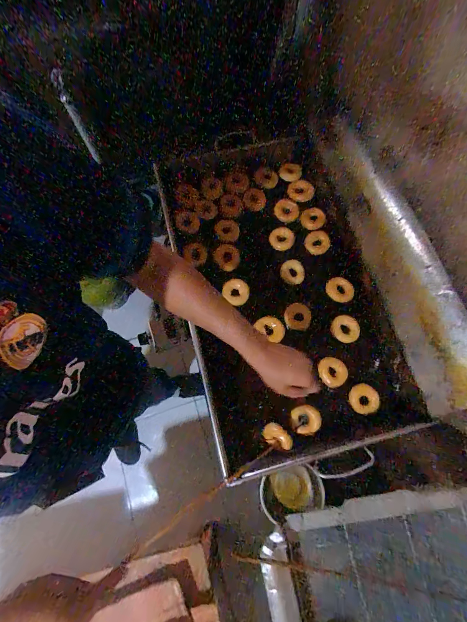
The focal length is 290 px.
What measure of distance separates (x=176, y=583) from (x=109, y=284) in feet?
2.112

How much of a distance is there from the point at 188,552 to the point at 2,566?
39.2cm

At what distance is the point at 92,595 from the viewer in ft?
1.993

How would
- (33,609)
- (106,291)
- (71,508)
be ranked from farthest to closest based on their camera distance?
(71,508)
(33,609)
(106,291)

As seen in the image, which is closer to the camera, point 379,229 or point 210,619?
point 210,619

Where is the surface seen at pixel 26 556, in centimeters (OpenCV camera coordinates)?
(-45.1, 53.7, 63.9)

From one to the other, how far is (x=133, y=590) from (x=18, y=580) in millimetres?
239

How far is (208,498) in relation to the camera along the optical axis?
0.728 m

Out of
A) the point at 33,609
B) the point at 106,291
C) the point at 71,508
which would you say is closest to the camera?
the point at 106,291

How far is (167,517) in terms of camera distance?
70.7 centimetres

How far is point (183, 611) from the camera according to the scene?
23.45 inches

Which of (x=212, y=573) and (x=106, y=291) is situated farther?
(x=212, y=573)

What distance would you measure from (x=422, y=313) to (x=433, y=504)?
40.6cm

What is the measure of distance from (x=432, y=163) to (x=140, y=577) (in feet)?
3.483

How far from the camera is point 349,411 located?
0.744m

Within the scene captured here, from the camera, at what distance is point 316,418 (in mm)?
700

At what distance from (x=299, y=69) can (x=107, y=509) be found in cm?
92.8

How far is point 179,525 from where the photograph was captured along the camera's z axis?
69.6 centimetres

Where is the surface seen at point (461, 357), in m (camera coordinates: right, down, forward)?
(0.501, 0.103, 0.645)

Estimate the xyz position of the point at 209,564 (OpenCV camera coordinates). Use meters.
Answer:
(-0.052, 0.562, 0.648)

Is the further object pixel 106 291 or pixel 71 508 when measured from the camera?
pixel 71 508

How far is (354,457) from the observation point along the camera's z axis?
0.621 meters

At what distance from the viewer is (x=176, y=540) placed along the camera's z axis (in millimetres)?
676
